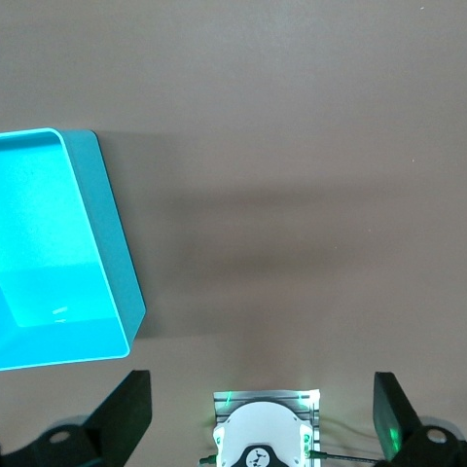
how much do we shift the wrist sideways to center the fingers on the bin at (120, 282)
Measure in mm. 229 to the left
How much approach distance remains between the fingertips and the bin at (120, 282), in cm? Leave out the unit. 36.7
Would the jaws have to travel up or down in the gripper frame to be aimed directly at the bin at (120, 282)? down
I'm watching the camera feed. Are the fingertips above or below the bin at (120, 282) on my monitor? below
